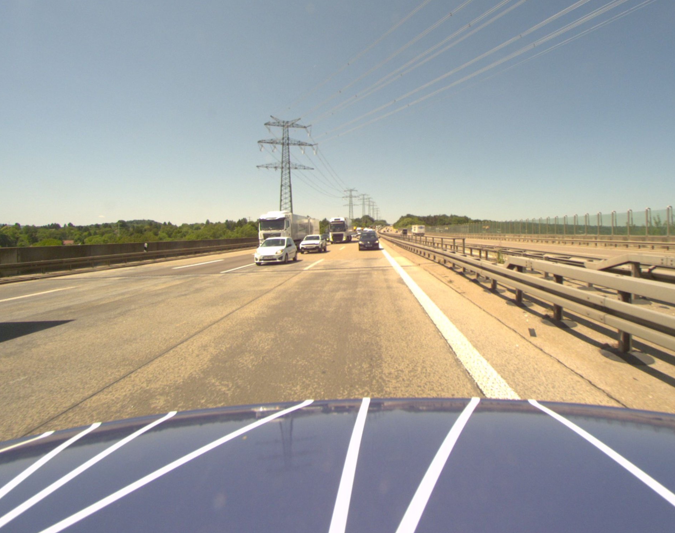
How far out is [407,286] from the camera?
945 cm

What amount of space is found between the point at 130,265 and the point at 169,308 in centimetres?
1605

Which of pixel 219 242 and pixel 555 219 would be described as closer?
pixel 219 242

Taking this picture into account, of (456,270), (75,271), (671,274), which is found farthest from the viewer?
(75,271)

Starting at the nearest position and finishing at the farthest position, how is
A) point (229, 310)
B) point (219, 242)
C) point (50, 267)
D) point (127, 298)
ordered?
point (229, 310), point (127, 298), point (50, 267), point (219, 242)

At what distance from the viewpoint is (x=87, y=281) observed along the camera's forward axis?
14.9m

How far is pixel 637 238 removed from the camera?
87.9 ft

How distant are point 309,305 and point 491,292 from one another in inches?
180

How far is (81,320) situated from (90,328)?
96 cm

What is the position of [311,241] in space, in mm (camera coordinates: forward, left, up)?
(26751, 2000, 2085)

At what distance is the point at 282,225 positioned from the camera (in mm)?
30814

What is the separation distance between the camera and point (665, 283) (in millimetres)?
5484

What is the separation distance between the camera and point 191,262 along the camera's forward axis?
77.2ft

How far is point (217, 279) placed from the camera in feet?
43.4

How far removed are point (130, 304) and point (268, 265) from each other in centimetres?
924

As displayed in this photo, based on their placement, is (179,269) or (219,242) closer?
(179,269)

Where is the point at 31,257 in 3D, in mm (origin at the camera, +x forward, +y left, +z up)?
(16893, 14466, 530)

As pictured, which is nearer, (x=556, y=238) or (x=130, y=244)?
(x=130, y=244)

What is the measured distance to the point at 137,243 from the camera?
2379 cm

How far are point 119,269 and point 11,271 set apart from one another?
516 centimetres

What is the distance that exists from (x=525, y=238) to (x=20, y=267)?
170ft

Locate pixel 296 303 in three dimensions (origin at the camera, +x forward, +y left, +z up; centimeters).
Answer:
(797, 93, -86)

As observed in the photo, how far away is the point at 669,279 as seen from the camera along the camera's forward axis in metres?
5.48
